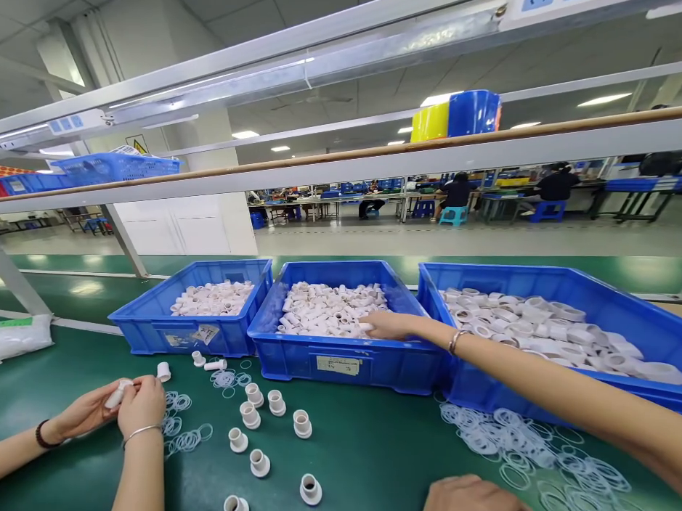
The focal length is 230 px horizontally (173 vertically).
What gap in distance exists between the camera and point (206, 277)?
34.99 inches

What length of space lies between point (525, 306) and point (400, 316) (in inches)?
20.97

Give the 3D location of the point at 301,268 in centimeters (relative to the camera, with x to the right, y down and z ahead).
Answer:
(-15.1, 6.7, 86.4)

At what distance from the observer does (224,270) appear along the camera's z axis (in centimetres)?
90.0

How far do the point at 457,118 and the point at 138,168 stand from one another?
0.732 meters

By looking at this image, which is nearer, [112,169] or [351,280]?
[112,169]

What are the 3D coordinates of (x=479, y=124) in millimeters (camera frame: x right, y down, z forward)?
(191, -253, 398)

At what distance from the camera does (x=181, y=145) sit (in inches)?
73.45

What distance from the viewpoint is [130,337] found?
0.479 meters

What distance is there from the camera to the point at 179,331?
49.5 cm

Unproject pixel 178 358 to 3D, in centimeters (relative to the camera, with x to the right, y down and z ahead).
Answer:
(-42.4, 37.0, 51.7)

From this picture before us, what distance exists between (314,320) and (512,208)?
6.359m

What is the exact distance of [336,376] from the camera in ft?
1.610

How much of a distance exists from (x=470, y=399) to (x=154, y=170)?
3.440ft

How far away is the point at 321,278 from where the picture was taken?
884 millimetres

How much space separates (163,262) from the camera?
1528 millimetres

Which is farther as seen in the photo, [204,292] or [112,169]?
[204,292]

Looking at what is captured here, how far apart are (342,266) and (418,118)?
594 mm

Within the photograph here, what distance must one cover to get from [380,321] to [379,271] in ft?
1.351

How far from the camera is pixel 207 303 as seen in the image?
724mm
